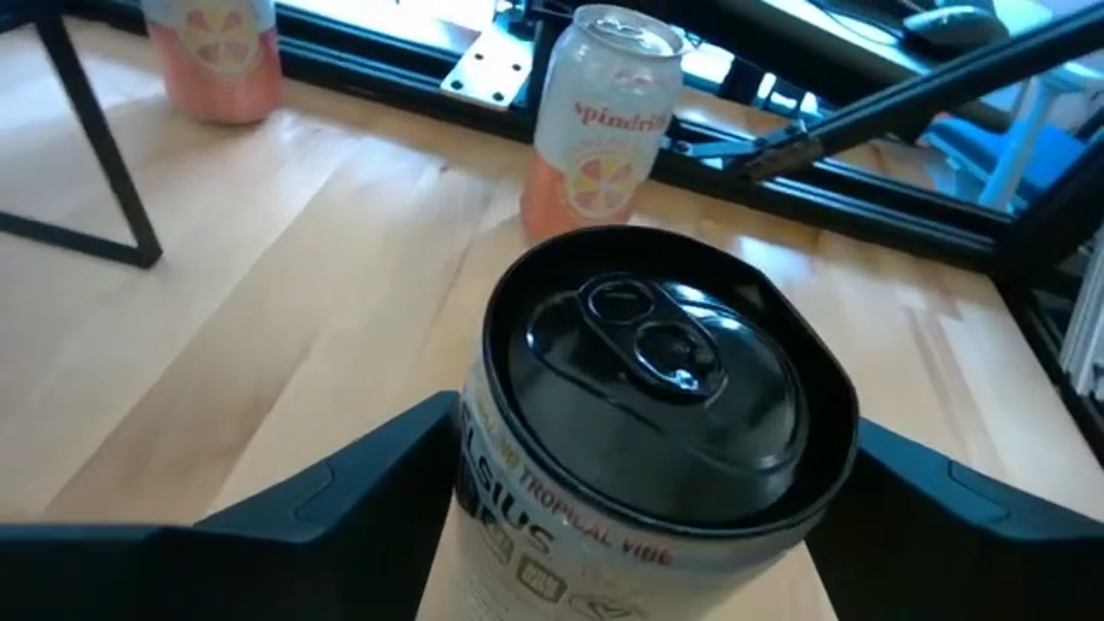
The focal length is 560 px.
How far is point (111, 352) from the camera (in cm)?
22.8
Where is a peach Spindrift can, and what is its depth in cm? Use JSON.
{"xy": [604, 121], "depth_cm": 26.2}
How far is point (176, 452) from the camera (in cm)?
20.7
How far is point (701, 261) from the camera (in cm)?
10.6
